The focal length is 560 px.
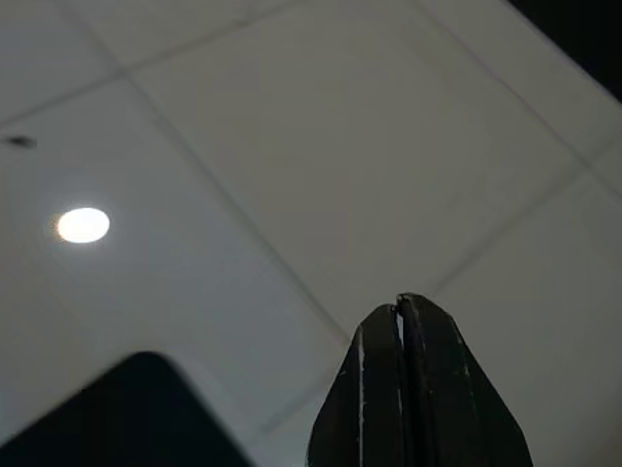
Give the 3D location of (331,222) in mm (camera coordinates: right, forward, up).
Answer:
(34, 840, 16)

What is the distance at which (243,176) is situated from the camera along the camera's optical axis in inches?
33.45

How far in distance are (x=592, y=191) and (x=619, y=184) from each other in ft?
0.209

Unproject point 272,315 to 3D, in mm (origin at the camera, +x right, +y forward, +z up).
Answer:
(-50, 770, -112)

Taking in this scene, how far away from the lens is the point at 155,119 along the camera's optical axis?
86.6 cm

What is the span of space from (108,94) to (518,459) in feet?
2.954

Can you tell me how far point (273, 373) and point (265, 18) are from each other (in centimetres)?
60.3

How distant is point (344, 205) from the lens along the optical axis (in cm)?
85.3

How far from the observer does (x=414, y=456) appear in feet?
0.229

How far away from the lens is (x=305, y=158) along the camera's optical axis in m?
0.875

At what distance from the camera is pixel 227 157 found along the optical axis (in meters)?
0.859

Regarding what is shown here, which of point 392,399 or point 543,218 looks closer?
point 392,399

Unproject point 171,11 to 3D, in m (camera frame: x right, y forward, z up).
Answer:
(-0.230, 0.947, 0.368)

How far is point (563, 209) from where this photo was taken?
0.906 meters

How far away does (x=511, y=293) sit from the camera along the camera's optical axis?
82.8cm

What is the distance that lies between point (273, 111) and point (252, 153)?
0.276 feet

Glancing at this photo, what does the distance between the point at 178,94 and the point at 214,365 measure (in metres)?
0.424

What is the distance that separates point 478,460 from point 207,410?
0.667 meters

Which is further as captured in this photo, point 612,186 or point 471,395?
point 612,186

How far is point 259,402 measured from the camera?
2.319 feet

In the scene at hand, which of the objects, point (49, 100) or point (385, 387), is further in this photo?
point (49, 100)
